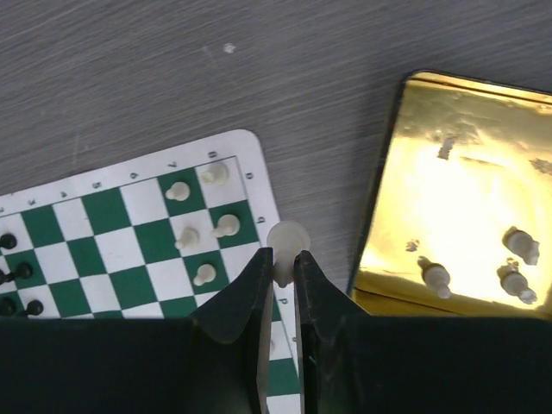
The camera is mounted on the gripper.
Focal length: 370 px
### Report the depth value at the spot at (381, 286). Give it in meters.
Approx. 0.301 meters.

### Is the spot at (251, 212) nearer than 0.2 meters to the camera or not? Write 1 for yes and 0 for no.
0

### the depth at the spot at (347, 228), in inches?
Approx. 11.9 inches.

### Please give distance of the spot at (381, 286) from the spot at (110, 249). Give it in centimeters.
Approx. 24.3 centimeters.

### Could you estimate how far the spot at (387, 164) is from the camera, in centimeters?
Approx. 28.1 centimeters.

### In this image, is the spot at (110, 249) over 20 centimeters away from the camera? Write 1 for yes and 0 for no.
1

